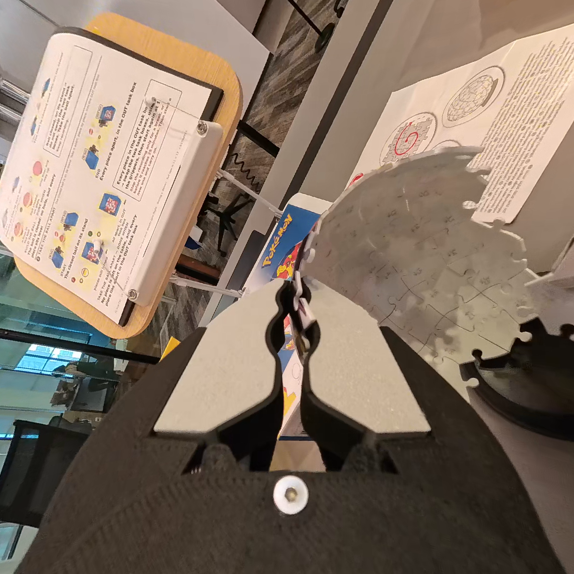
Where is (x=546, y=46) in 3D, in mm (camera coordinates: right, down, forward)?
(195, -178, 214)

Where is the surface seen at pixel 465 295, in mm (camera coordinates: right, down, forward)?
(113, 6, 172)

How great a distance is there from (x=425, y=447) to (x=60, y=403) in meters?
6.68

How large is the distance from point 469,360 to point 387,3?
0.55m

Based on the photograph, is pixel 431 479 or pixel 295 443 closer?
pixel 431 479

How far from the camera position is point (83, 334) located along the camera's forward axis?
15.301ft

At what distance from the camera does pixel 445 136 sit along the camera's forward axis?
0.26 m

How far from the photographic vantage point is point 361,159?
35.7cm

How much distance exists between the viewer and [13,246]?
1.279 feet

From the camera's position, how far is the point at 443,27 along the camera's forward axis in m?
0.32

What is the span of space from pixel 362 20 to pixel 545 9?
1.209ft

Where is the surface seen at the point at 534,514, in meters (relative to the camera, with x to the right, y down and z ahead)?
(0.045, 0.041, 0.046)

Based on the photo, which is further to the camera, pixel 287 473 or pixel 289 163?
pixel 289 163

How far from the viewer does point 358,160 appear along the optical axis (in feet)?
1.19

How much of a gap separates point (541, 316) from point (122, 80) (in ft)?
1.47

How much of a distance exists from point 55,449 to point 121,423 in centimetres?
127.9

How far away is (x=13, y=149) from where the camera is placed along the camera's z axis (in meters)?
0.41

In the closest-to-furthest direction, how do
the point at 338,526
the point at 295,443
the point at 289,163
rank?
the point at 338,526 < the point at 295,443 < the point at 289,163

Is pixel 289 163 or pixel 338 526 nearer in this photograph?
pixel 338 526

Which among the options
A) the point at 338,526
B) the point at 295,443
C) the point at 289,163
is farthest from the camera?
the point at 289,163

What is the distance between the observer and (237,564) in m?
0.04

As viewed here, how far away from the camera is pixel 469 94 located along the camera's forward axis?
0.26m

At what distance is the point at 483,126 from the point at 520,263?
150mm
